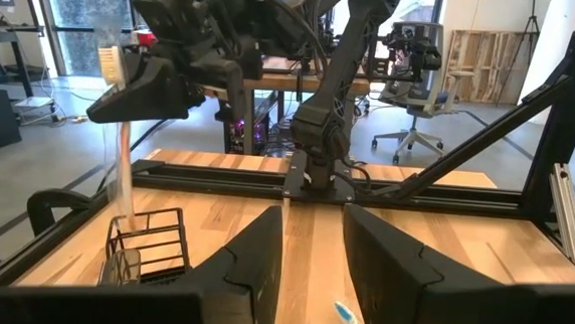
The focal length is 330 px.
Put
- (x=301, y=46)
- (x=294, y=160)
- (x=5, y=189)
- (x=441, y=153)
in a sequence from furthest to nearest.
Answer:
(x=441, y=153) > (x=5, y=189) > (x=294, y=160) > (x=301, y=46)

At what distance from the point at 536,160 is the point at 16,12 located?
455.0 cm

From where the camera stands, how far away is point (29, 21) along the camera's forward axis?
11.315ft

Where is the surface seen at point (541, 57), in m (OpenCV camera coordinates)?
(2.792, -1.145, 3.547)

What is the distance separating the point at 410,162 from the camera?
2731 mm

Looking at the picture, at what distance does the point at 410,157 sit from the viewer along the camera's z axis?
2.843 metres

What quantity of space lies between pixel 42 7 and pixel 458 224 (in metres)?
5.694

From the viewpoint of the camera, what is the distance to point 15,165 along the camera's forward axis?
2559 millimetres

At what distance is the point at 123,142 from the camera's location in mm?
311

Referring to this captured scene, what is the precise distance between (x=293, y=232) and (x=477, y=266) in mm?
261

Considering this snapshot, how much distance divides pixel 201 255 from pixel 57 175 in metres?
2.539

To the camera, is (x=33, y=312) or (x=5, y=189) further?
(x=5, y=189)

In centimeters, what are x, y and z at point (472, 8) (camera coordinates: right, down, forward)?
(212.2, -175.5, 369.0)

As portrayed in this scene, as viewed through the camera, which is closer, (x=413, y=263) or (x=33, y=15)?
(x=413, y=263)

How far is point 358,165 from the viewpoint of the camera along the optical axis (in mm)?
703

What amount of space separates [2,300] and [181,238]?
33.8cm

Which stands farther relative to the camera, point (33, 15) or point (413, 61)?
point (33, 15)

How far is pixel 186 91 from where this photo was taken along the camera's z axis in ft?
1.016

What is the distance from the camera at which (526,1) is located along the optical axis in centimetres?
361.5

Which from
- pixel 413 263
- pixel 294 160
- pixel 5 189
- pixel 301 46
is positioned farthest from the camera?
pixel 5 189

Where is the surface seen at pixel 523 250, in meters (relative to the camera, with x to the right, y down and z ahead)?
(0.348, 0.130, 0.477)

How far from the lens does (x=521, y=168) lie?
270.6 centimetres

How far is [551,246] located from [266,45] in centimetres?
51.0
